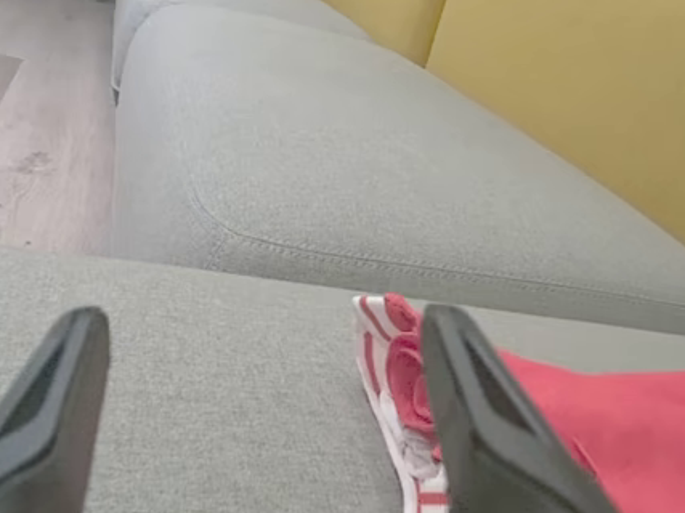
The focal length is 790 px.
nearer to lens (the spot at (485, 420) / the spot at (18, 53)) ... the spot at (485, 420)
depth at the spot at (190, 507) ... 24.1 centimeters
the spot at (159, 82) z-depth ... 99.8 centimeters
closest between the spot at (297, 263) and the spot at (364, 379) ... the spot at (364, 379)
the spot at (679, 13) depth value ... 99.3 centimeters
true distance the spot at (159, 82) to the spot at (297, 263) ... 51.4 centimeters
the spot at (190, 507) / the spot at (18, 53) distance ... 224.0 centimeters
